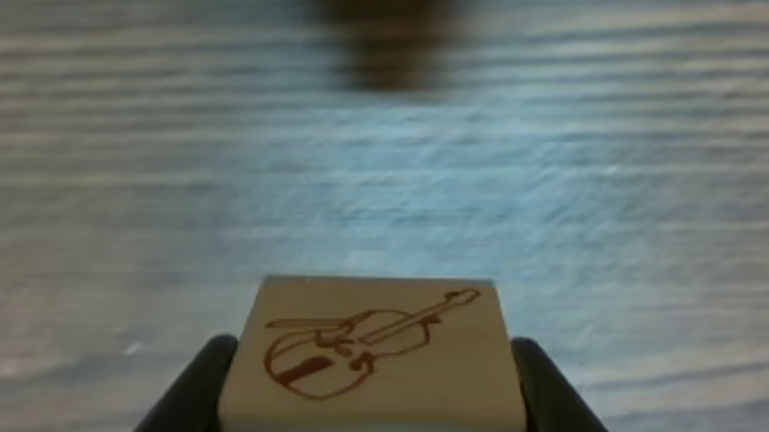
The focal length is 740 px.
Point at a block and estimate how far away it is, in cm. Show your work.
Position in the image: (372, 410)
Edges: (220, 400), (521, 400)
Apparent span = 521 - 220 = 301 px
True span ~ 3.2 cm
Depth = focal length * true span / apparent span = 740 * 3.2 / 301 = 7.9 cm
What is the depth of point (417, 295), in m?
0.100
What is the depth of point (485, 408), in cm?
7.6
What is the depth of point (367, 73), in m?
0.127
